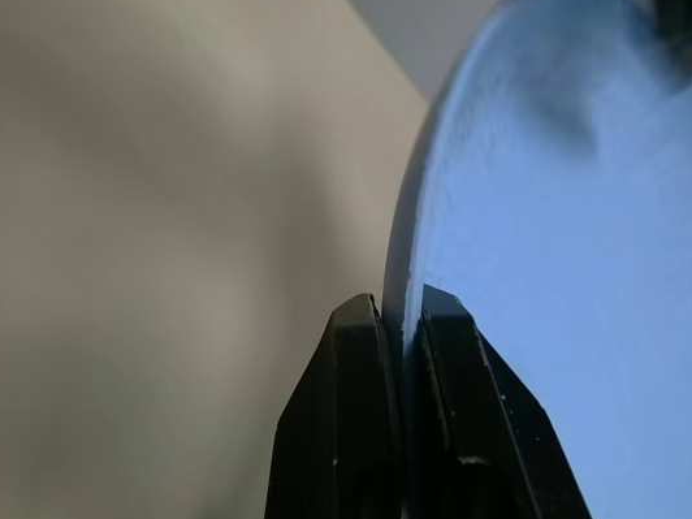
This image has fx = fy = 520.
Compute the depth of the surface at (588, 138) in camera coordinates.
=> ~0.155 metres
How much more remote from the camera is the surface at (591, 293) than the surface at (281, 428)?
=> ~0.086 metres
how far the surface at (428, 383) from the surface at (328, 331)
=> ~0.016 metres
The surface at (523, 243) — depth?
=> ~0.134 metres
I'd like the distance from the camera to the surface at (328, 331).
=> ~0.075 metres
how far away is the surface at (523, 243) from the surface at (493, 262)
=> ~0.014 metres
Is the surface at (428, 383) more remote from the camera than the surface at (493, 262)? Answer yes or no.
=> No
